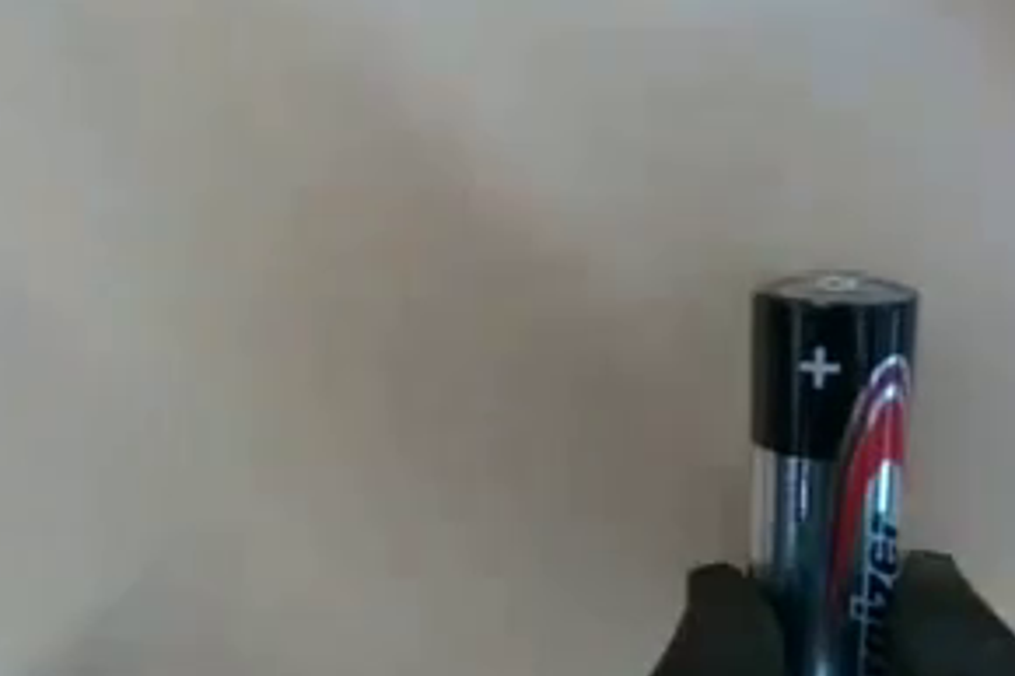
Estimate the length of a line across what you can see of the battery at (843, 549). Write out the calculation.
True size ≈ 1.3 cm
Endpoints: (754, 549), (897, 549)
Apparent size = 897 - 754 = 143 px
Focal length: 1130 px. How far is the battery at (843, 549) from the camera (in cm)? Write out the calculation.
Distance from the camera = focal length * true size / apparent size = 1130 * 1.3 / 143 = 10.3 cm
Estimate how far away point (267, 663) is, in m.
0.12
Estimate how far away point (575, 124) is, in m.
0.11
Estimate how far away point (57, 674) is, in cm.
11.9
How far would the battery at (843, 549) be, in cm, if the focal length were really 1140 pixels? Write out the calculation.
Distance from the camera = focal length * true size / apparent size = 1140 * 1.3 / 143 = 10.4 cm
